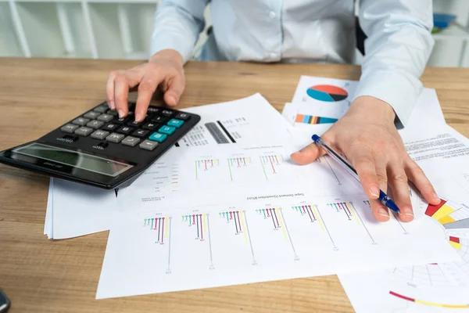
Compare the depth of the shirt cuff at (x=392, y=91) and the blue pen at (x=352, y=171). Which is farther? Answer: The shirt cuff
What is the distance between the camera and the paper with table of numbers at (x=253, y=225)? Answer: 484 millimetres
How far does the paper with table of numbers at (x=253, y=225) extend at its longest? Answer: 283 millimetres
